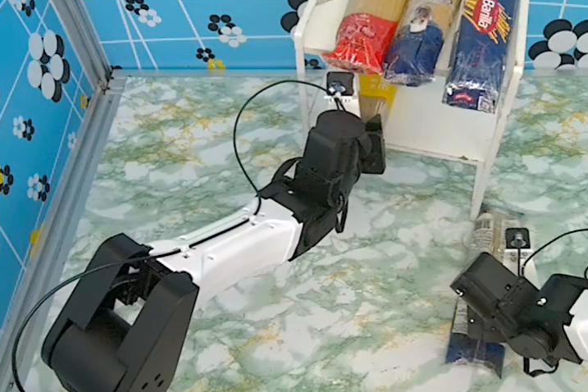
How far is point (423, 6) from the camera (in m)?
0.799
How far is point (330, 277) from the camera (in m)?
0.949
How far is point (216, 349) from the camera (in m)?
0.881
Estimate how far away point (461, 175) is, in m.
1.071
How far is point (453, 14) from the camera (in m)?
0.818
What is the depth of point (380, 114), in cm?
89.2
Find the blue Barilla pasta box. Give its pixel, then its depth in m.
(480, 61), 0.719 m
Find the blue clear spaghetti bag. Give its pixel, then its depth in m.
(418, 51), 0.736 m
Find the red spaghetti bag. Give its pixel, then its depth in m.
(364, 37), 0.743 m
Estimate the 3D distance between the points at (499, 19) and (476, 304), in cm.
35.5
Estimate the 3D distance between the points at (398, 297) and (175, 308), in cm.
52.6
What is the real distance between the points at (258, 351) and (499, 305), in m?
0.385
